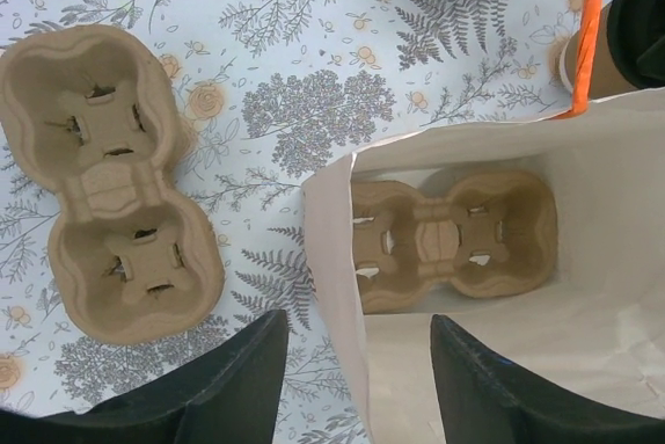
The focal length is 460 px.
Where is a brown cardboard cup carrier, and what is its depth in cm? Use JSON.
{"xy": [90, 124], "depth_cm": 33.7}
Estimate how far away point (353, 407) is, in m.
0.42
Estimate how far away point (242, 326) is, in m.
0.40
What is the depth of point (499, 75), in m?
0.42
